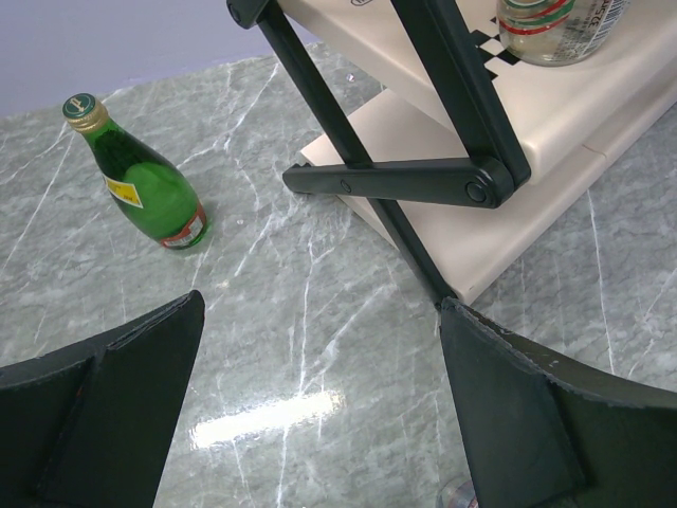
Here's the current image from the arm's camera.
If you covered the half of the photo that does show the green bottle near [149, 189], which half would stay visible, right or left?
=> Right.
Imagine looking back at the camera from the far side of the scene. Would the bottom tier be on your right or left compared to the green bottle near [149, 189]?
=> Left.
Sharing only one half of the picture, right or left, which half would mostly leave out the bottom tier?
=> Left.
